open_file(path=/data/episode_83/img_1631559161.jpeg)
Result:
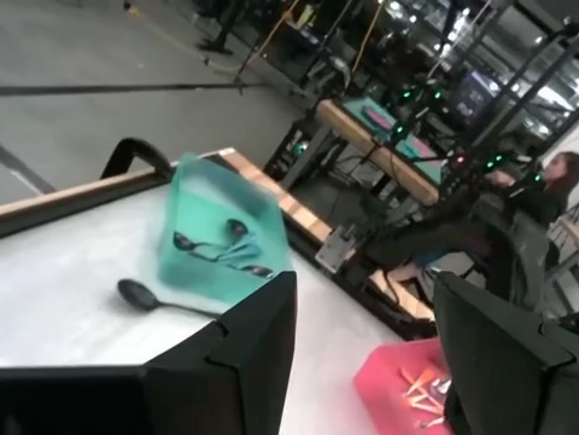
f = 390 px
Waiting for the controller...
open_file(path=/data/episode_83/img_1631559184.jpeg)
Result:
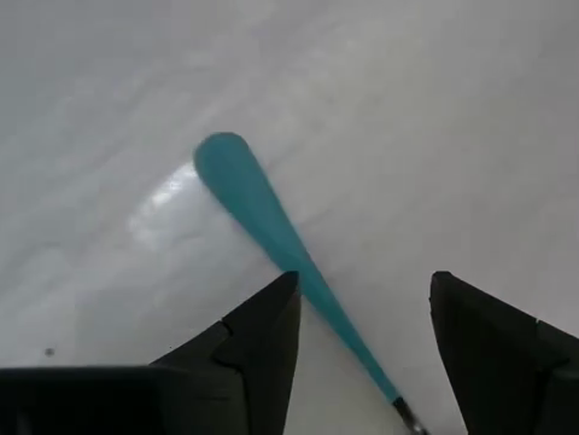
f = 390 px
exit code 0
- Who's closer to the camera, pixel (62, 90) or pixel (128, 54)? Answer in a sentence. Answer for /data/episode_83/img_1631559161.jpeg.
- Of pixel (62, 90) and pixel (128, 54), the one in front from the camera's view is pixel (62, 90).
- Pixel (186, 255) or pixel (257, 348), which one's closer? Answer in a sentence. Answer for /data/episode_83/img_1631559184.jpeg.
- For pixel (257, 348) versus pixel (186, 255), closer to the camera is pixel (257, 348).
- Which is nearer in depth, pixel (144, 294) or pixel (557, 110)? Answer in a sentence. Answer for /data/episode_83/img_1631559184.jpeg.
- From the camera's viewpoint, the closer of pixel (144, 294) and pixel (557, 110) is pixel (144, 294).
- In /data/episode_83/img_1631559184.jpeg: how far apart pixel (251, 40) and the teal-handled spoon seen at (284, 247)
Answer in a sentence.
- In the real scene, pixel (251, 40) and the teal-handled spoon seen at (284, 247) are separated by 0.08m, point to point.
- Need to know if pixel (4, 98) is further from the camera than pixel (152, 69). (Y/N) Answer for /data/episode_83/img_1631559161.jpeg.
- N
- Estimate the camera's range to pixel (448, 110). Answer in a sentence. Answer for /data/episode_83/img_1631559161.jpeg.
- Pixel (448, 110) lies at roughly 3.09m from the camera.
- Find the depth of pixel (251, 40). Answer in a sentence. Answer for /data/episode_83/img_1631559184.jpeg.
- Measured from the camera, pixel (251, 40) is 0.15m away.
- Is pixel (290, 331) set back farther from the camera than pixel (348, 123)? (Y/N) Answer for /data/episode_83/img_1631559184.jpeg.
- N
